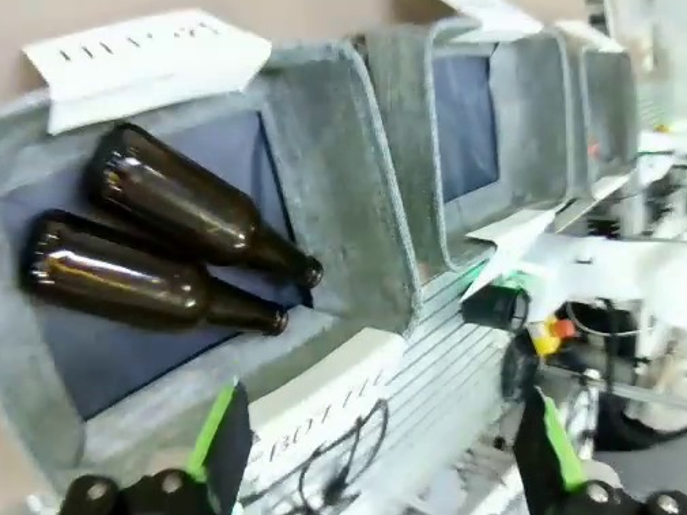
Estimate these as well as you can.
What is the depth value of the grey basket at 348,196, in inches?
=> 15.0 inches.
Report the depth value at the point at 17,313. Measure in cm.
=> 25.3 centimetres.
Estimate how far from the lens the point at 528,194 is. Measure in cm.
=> 62.4 centimetres.
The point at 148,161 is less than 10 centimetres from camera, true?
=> No.
